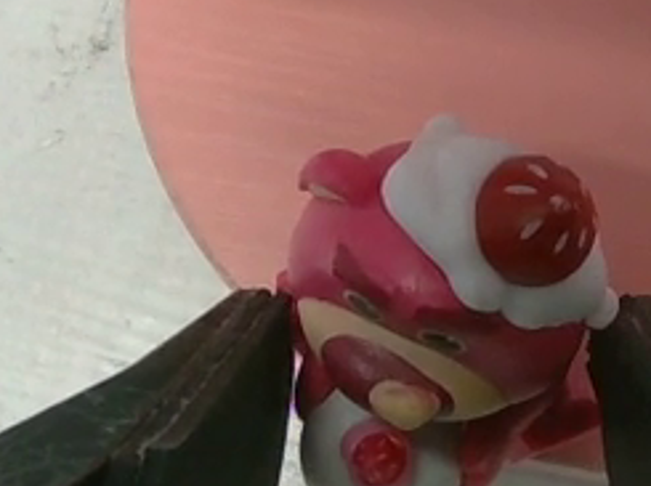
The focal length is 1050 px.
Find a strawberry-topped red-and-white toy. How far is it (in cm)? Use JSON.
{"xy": [445, 274], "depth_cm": 10.7}
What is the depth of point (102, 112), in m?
0.210
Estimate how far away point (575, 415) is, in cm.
13.2
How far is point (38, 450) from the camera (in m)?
0.081
